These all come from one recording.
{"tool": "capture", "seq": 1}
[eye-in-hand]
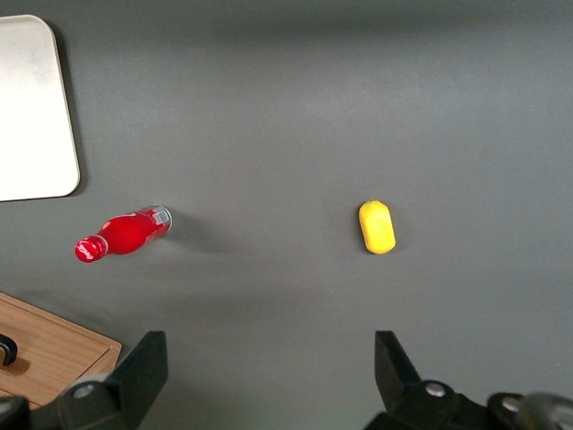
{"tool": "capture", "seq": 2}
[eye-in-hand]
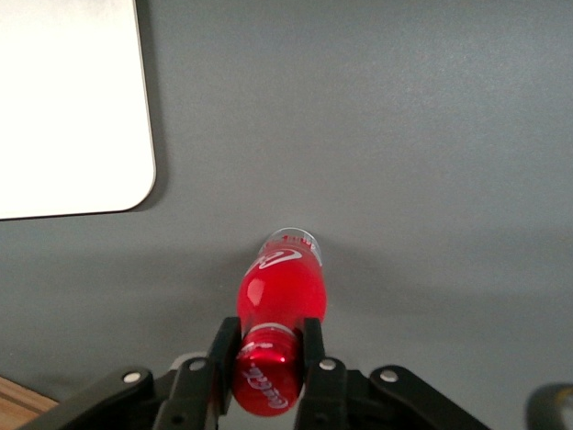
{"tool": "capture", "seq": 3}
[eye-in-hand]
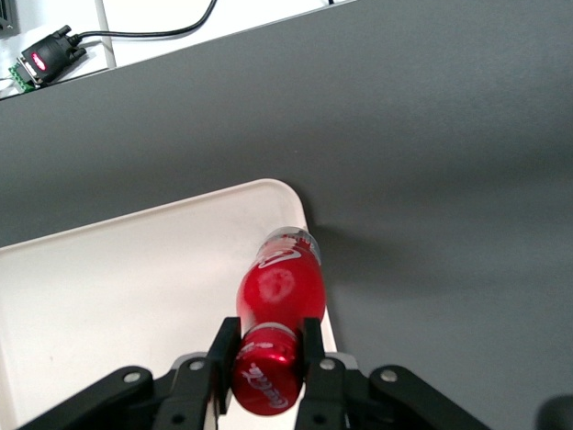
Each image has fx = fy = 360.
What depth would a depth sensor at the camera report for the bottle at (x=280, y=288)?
I'd estimate 7.1 in.
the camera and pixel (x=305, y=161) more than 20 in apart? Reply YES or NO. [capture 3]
NO
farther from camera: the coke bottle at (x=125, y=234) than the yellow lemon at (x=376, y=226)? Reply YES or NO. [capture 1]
NO
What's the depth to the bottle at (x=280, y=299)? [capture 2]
Around 6.7 in.
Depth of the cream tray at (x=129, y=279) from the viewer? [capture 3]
14.3 in or so.
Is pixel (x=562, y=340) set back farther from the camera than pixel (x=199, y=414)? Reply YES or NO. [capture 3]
YES
